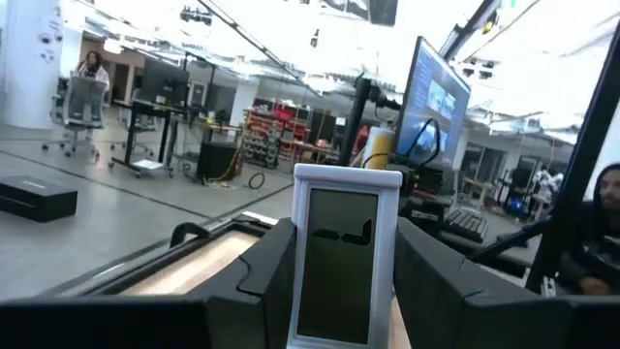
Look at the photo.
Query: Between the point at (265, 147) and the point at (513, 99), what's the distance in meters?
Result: 3.47
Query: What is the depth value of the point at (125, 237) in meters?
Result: 2.17
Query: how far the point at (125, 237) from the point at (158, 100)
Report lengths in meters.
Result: 1.89
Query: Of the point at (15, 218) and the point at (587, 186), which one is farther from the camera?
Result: point at (15, 218)
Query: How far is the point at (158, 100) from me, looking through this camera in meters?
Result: 3.49
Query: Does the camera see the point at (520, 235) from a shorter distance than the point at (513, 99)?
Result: Yes
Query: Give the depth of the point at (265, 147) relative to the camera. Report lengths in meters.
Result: 4.68
